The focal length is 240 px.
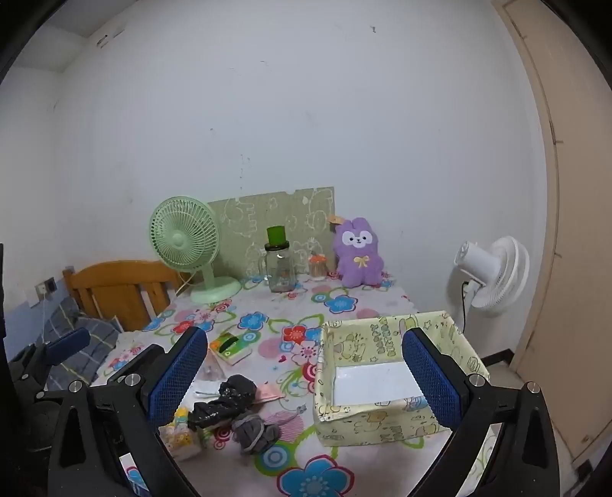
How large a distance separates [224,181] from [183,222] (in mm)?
255

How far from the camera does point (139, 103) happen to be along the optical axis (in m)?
0.614

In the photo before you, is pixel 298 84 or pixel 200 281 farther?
pixel 200 281

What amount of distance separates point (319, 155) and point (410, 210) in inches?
14.02

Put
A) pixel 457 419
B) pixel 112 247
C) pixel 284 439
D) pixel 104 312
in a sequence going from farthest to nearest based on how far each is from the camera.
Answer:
1. pixel 104 312
2. pixel 112 247
3. pixel 284 439
4. pixel 457 419

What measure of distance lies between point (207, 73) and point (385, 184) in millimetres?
759

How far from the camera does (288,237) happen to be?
78.3 cm

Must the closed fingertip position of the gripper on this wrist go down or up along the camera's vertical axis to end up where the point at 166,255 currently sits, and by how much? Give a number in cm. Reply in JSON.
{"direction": "up", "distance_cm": 5.4}

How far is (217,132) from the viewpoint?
2.209 ft

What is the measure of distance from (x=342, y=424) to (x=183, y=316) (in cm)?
54.8

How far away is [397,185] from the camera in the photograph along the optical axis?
71.1 centimetres

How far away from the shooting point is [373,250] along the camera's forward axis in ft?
2.203

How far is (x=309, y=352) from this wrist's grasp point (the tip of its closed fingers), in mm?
318

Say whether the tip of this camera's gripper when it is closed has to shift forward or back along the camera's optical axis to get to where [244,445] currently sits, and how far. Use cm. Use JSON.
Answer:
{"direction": "forward", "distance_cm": 8.6}

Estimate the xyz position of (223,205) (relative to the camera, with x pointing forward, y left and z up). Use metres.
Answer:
(0.755, 0.273, 0.192)

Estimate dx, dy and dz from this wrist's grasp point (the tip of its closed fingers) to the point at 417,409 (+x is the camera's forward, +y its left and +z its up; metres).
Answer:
(0.053, -0.112, -0.111)

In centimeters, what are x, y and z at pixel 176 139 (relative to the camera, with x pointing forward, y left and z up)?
(67.6, 45.9, 44.3)

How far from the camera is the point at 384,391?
0.955ft

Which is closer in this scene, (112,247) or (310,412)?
(310,412)

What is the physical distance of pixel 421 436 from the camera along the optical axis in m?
0.207

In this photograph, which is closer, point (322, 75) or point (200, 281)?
point (322, 75)

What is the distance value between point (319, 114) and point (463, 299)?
0.775m

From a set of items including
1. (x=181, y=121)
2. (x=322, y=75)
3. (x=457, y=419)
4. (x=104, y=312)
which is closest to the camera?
(x=457, y=419)

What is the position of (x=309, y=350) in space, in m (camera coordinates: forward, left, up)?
(0.423, -0.009, -0.166)

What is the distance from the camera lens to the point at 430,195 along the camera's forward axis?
0.712 meters

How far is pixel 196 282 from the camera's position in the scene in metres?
0.841

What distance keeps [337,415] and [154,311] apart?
3.183 feet
